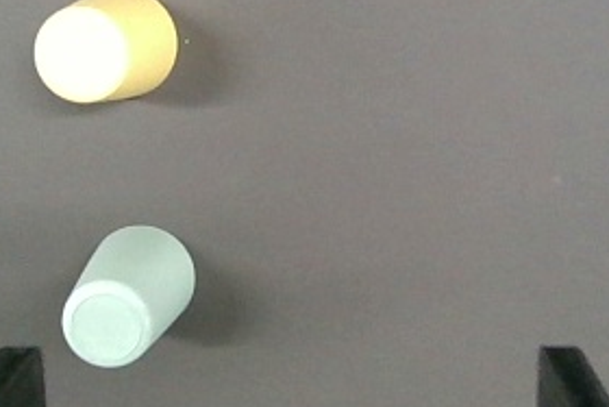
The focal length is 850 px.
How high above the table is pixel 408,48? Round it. 0 in
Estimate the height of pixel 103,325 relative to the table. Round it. 4 in
